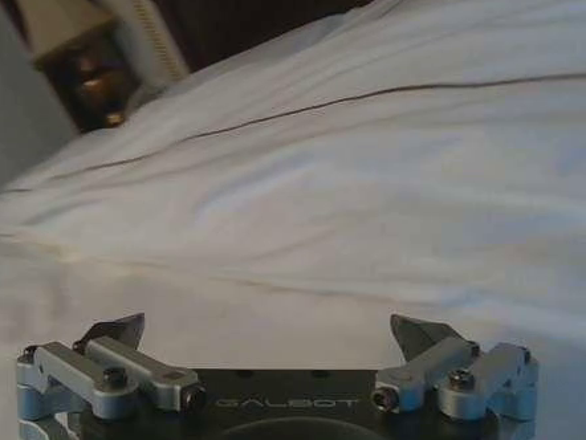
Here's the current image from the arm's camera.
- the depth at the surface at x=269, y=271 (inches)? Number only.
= 14.1
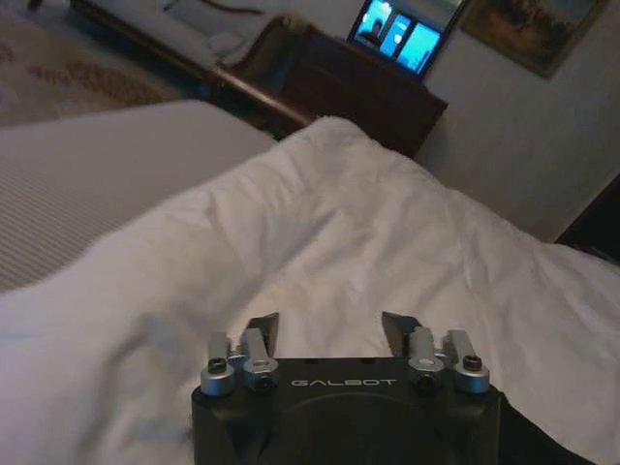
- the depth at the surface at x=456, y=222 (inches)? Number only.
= 40.3
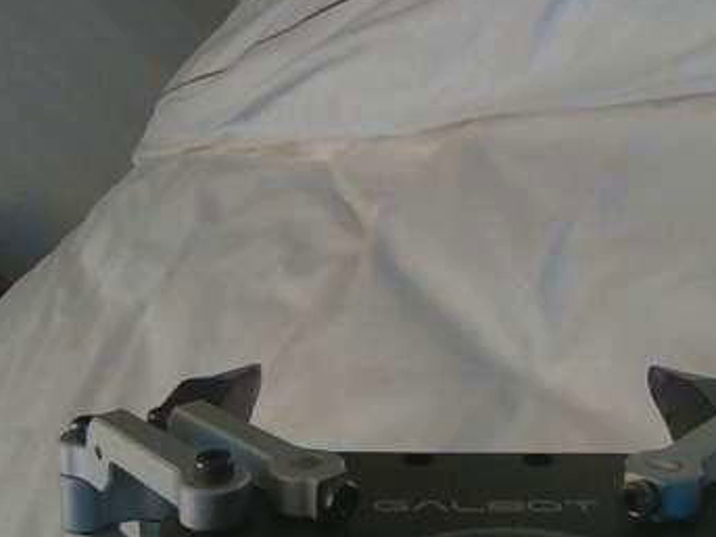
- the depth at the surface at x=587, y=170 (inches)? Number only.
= 16.0
